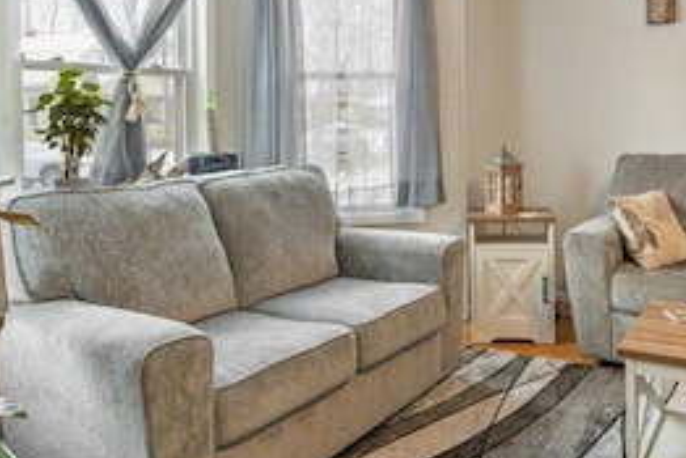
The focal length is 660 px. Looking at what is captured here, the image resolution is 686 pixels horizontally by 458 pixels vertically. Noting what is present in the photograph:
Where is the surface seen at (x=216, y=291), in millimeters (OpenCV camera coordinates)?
(-429, 196, 2543)

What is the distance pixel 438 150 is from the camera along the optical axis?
12.0 ft

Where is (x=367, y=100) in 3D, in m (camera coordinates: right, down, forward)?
(0.16, -0.74, 3.67)

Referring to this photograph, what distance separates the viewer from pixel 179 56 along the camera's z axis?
3.41 m

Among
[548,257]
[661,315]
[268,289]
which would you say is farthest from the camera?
[548,257]

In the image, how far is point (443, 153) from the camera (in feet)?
12.3

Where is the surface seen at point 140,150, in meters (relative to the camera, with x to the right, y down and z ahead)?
(-0.86, -0.37, 3.02)

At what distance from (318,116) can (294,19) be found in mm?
543

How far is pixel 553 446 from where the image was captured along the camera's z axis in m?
2.36

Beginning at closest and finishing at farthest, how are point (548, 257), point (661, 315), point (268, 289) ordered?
point (661, 315) → point (268, 289) → point (548, 257)

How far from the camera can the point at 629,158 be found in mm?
3339

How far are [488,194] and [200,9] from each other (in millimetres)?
1851

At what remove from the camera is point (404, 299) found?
2595 mm

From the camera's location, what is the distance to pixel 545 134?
12.8ft

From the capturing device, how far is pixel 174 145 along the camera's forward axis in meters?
3.46

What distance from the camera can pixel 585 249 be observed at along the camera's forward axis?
2857 mm

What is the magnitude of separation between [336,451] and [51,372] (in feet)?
2.99

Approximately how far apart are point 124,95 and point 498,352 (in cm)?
207

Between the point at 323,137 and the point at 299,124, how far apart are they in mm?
160

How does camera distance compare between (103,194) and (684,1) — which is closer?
(103,194)

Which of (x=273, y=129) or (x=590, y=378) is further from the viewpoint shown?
(x=273, y=129)

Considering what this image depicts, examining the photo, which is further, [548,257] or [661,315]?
[548,257]

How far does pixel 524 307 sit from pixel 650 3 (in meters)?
1.82
